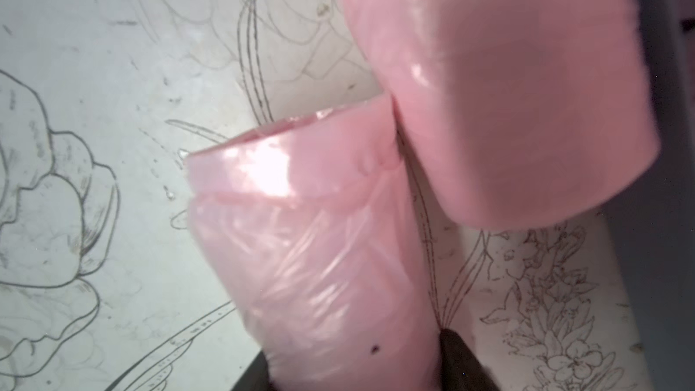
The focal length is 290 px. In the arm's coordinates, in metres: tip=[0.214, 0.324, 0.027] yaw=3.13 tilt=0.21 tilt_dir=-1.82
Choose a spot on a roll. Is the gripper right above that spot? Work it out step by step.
Roll: at (491, 18)
Going straight down, the gripper lands at: (364, 306)
Gap right in the image ~ 0.018 m
Gap up in the image ~ 0.085 m
Image right, in the arm's axes = (cos(yaw), sin(yaw)) = (cos(3.13), sin(3.13)) = (-1.000, 0.012)
Image up, in the arm's axes = (-sin(yaw), cos(yaw)) = (-0.012, -1.000)
Move = gap right * image right + gap up * image up = 0.018 * (-1.000, 0.012) + 0.085 * (-0.012, -1.000) = (-0.019, -0.085) m
Goal = tip + move = (0.214, 0.324) + (-0.019, -0.085) = (0.195, 0.239) m
Distance to move = sqrt((-0.019)**2 + (-0.085)**2) = 0.087 m
Lined up (within 0.02 m)? 0.087 >= 0.02, so no
